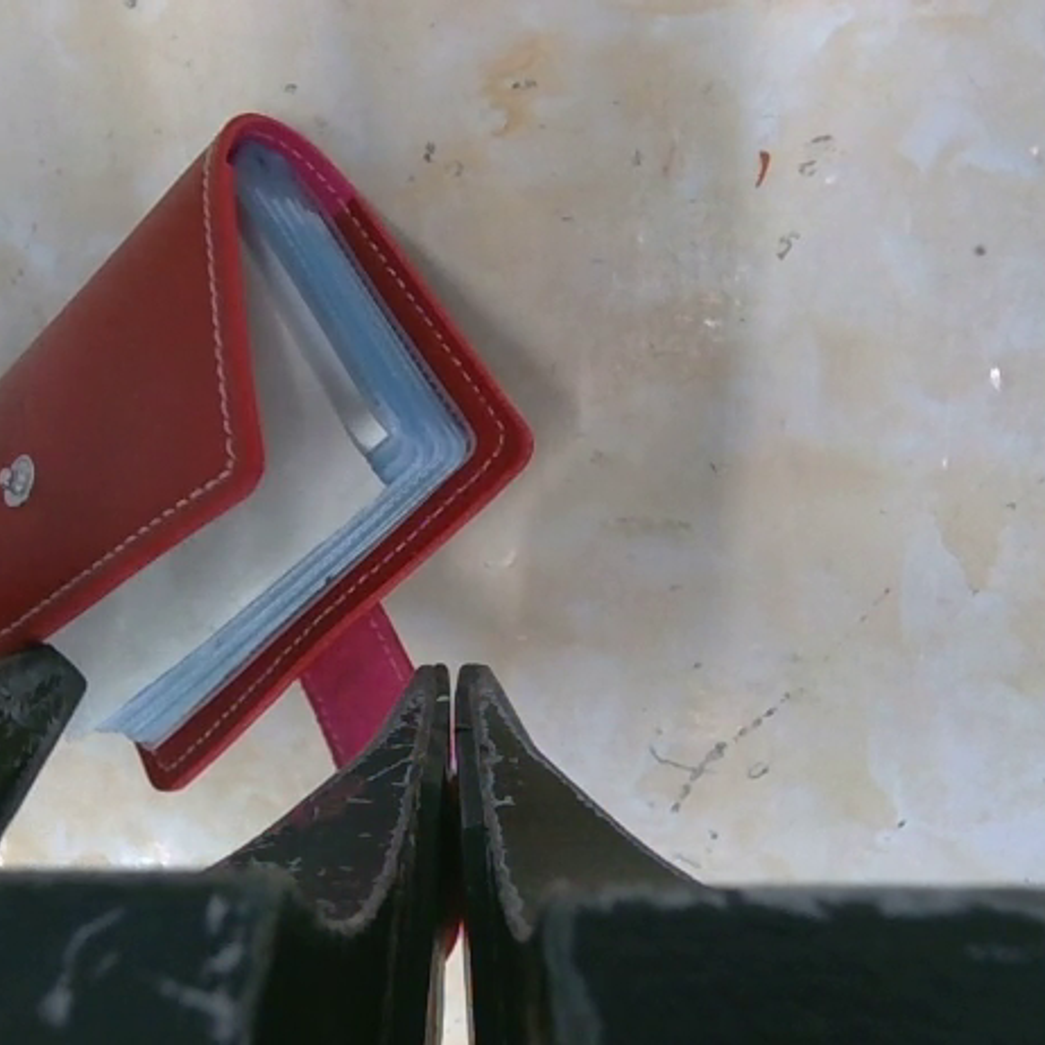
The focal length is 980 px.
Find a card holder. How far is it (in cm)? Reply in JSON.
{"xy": [245, 430], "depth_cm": 12.8}
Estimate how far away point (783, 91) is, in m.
0.143
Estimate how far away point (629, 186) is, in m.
0.154
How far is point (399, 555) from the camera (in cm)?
15.9
